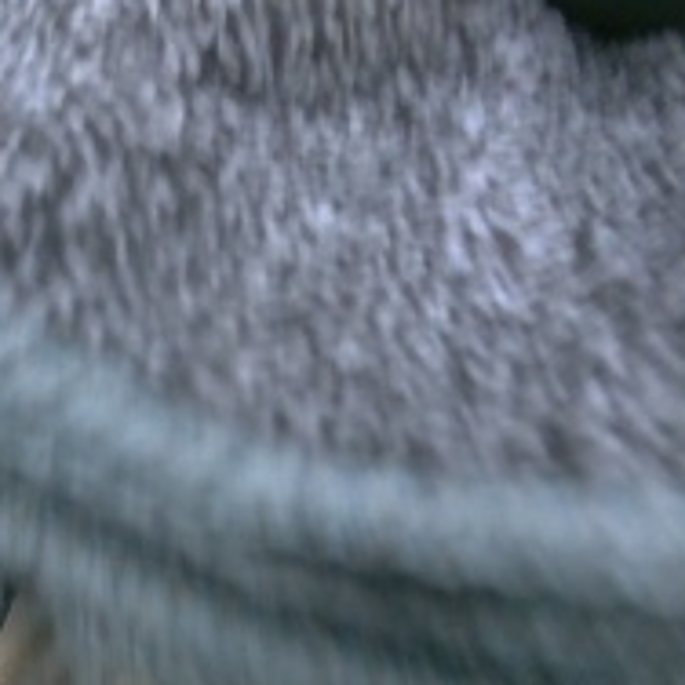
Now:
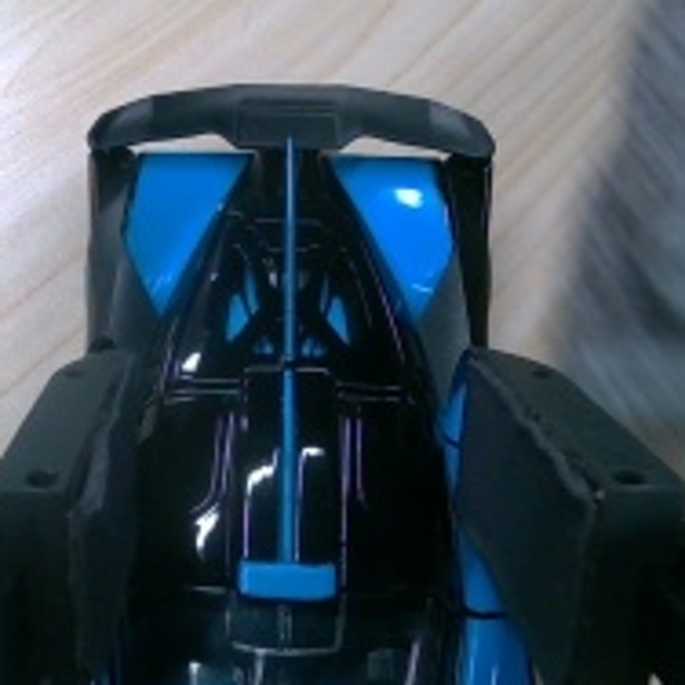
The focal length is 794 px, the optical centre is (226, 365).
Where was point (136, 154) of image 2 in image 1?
out of view
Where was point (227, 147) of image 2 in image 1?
out of view
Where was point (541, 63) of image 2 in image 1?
out of view
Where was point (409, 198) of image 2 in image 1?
out of view
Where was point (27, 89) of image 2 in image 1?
out of view
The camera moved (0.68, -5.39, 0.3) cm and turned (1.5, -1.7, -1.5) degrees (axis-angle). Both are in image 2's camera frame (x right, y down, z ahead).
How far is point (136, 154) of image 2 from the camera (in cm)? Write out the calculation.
Match in image 1: out of view, so can't triangulate
Estimated depth: about 12.8 cm
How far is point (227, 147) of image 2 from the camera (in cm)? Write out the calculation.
Match in image 1: out of view, so can't triangulate
Estimated depth: about 13.2 cm
